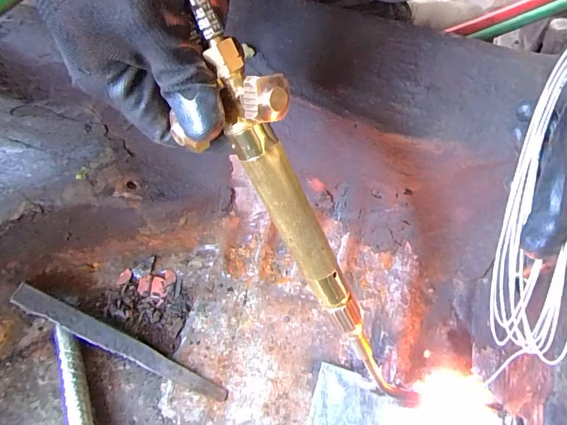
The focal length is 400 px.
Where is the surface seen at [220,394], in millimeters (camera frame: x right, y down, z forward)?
(-63, 182, 395)

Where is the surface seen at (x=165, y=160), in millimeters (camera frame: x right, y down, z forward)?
(-126, -56, 420)

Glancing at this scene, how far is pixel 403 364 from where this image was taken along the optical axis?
1.303 ft

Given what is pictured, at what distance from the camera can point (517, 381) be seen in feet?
1.072

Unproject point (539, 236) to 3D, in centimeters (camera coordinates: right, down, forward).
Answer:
(15.9, 1.5, 25.0)

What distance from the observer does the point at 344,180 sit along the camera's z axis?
15.72 inches

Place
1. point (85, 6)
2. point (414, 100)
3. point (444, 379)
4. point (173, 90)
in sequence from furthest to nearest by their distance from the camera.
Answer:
point (444, 379)
point (414, 100)
point (173, 90)
point (85, 6)

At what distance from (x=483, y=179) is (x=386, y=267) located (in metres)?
0.134

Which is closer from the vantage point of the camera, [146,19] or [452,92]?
[146,19]

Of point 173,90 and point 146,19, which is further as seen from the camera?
point 173,90

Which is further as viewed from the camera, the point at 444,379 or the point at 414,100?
the point at 444,379

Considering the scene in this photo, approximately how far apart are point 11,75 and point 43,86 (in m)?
0.036

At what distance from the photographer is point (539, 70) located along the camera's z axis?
35.3 cm

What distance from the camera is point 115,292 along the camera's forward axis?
439 mm

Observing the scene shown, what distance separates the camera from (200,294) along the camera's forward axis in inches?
17.48

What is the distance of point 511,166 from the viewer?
34.0 centimetres

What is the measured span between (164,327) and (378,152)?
0.287 metres

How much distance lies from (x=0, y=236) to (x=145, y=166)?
0.157 m

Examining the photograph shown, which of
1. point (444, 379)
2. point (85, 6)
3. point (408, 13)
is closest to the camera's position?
point (85, 6)

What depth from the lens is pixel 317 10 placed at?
0.375 m

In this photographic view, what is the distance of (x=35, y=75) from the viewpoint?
1.285 ft

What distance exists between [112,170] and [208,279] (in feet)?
0.513

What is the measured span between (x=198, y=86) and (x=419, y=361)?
1.106 ft
